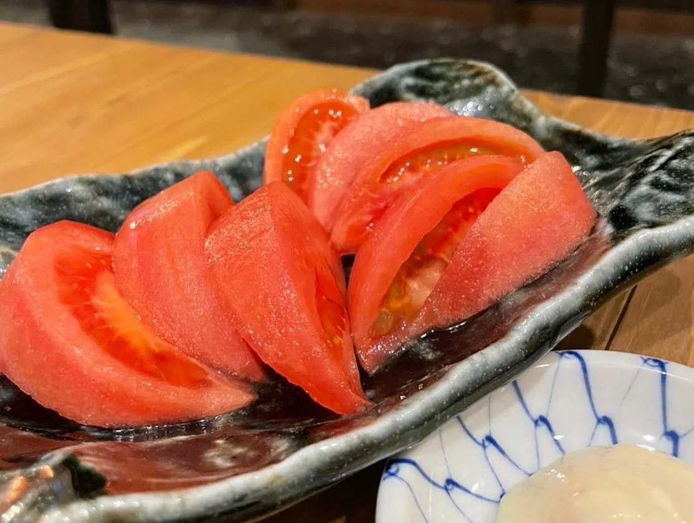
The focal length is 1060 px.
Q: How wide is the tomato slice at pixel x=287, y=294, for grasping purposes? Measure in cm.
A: 2.9 centimetres.
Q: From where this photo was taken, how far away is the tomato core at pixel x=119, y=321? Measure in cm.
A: 28.0 centimetres.
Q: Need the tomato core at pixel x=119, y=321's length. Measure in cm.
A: 5.2 centimetres.
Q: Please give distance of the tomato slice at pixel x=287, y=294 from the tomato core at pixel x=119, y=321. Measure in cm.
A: 4.8 centimetres.
